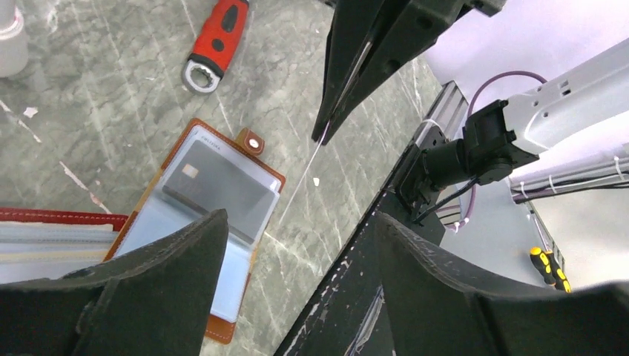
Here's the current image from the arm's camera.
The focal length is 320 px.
Locate the red-handled wrench at (215, 41) first; is the red holder at (53, 218) on its left or right side in the image? -> Left.
Where is the red-handled wrench at (215, 41) vertically in the frame compared to the red holder at (53, 218), up or down? -> Up.
Hey, can you tell me whether the red-handled wrench at (215, 41) is closer to the camera or farther from it than the red holder at (53, 218)? -> Farther.
